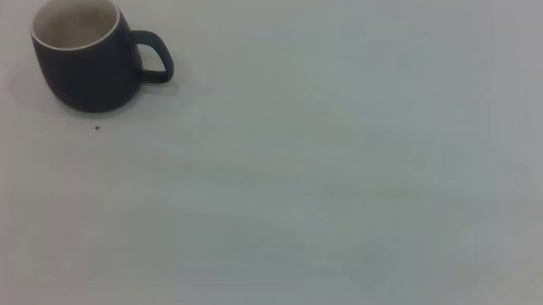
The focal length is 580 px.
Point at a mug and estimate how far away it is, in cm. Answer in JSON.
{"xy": [86, 44], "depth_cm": 55.2}
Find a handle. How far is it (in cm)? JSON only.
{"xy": [143, 37], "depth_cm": 54.7}
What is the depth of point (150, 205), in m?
0.533
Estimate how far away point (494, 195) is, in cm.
54.4
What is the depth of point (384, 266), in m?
0.505
